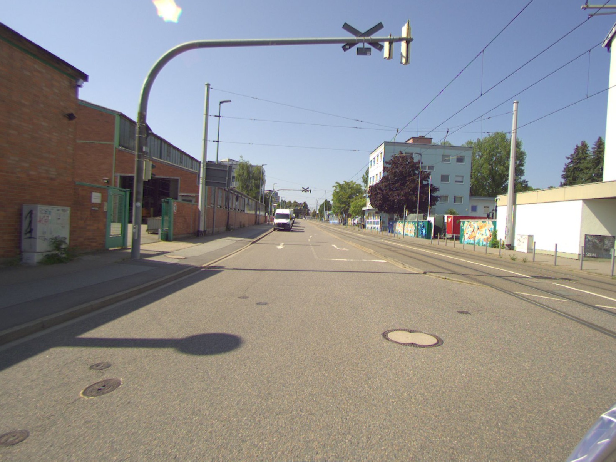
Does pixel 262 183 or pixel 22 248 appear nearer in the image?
pixel 22 248

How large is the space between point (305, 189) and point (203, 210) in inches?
1704

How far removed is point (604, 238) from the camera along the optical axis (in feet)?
59.9

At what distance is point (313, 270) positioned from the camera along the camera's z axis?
38.0 feet

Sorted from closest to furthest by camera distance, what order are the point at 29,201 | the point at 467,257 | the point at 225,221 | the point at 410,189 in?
the point at 29,201, the point at 467,257, the point at 225,221, the point at 410,189

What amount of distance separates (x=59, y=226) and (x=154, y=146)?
80.8 ft

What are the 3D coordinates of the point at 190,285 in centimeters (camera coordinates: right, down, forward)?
(-261, 116, 849)

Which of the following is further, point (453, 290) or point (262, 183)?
point (262, 183)

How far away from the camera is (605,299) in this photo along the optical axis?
805 centimetres

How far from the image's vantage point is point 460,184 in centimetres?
6403

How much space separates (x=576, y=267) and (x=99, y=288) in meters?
16.5

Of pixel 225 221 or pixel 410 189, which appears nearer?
pixel 225 221

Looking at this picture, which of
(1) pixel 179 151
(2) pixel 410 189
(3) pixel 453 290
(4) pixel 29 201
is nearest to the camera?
(3) pixel 453 290

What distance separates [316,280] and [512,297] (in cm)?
435

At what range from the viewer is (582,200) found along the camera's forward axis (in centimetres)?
1860

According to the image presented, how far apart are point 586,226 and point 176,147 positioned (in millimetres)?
34144

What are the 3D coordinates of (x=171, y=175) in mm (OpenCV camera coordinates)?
(-9350, -3649, 26060)

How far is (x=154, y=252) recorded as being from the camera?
13506 millimetres

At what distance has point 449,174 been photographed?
217ft

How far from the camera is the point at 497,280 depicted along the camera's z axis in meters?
10.3

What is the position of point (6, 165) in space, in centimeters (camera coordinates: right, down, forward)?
(-683, -142, 862)

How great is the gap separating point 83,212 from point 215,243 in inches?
353

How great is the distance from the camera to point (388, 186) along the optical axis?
53.9 meters
